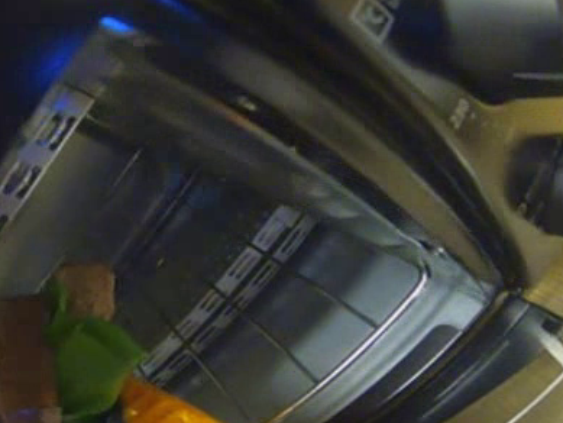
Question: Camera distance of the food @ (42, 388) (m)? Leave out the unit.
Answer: 0.089

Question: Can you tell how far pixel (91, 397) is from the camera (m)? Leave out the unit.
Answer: 0.097

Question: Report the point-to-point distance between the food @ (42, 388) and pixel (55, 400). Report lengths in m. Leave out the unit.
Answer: 0.005

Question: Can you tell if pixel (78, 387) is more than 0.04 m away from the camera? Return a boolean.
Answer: true

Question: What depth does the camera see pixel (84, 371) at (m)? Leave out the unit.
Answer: 0.101

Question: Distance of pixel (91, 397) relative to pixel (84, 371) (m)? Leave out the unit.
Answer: 0.008

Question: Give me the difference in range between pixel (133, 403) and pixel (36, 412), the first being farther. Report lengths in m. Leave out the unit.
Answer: 0.021

